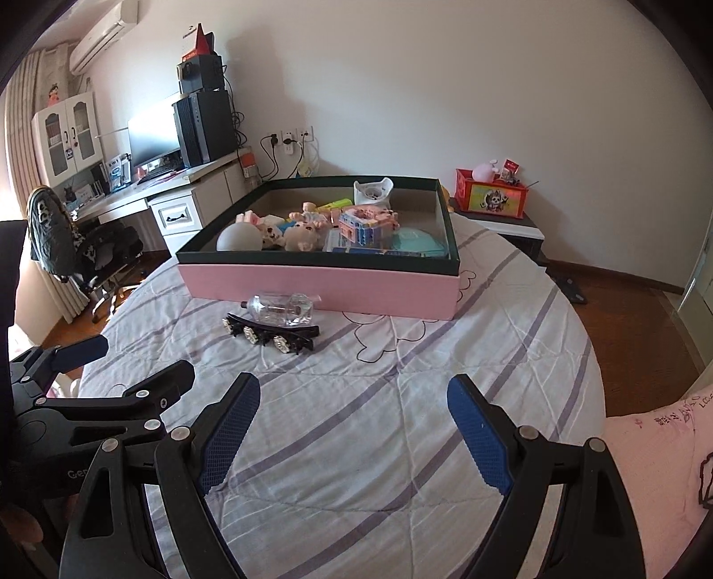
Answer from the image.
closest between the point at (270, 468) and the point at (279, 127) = point at (270, 468)
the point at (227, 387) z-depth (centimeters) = 18.8
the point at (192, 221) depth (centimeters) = 100.8
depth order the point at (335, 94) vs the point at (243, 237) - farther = point at (335, 94)
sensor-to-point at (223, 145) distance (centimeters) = 108.5
